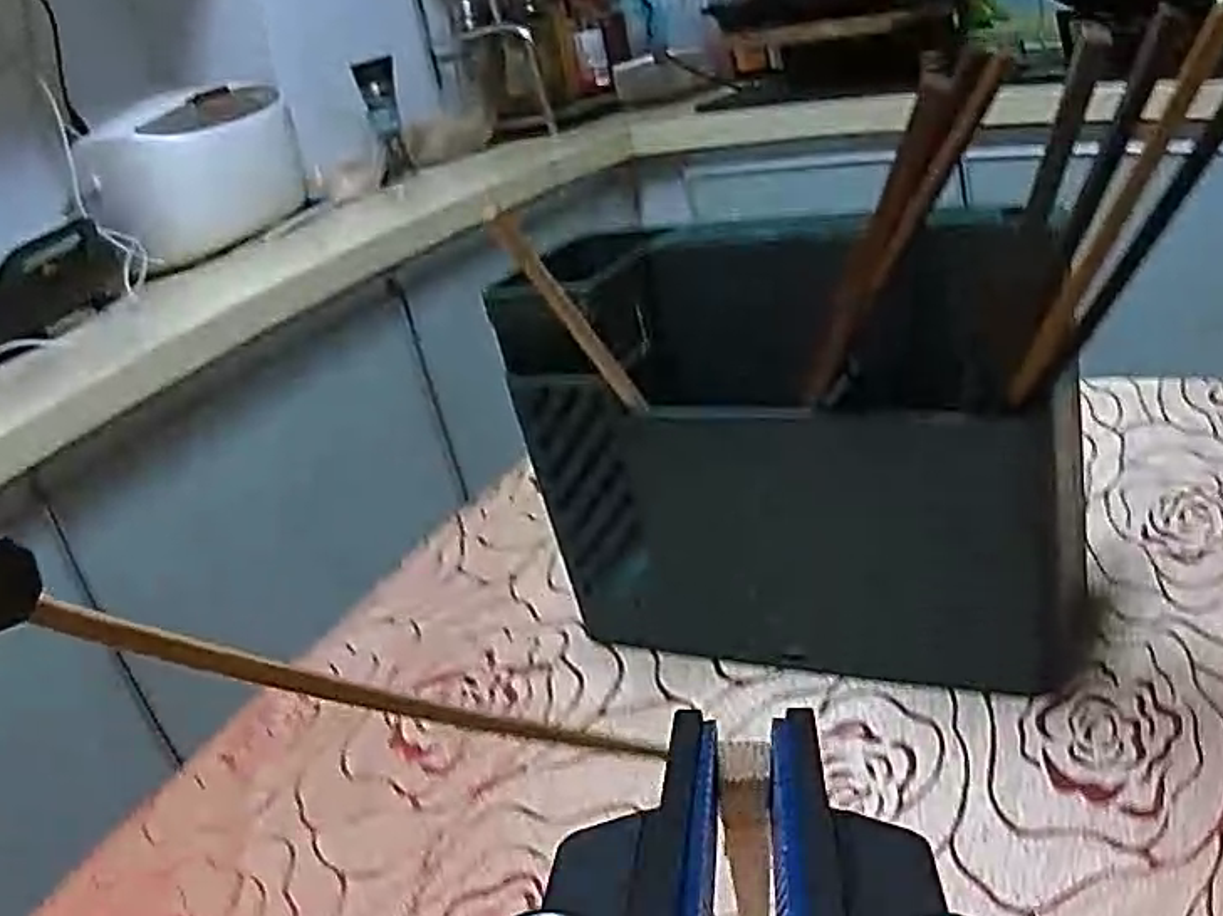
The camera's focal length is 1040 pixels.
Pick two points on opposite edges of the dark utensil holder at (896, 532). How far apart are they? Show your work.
Actual size ≈ 17.0 cm
Edge pixels: (777, 223), (795, 665)
Size in the image = √((795 − 777)² + (665 − 223)²) = 442 px
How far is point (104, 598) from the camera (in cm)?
71.2
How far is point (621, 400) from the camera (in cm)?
37.8
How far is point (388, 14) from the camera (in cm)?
138.5
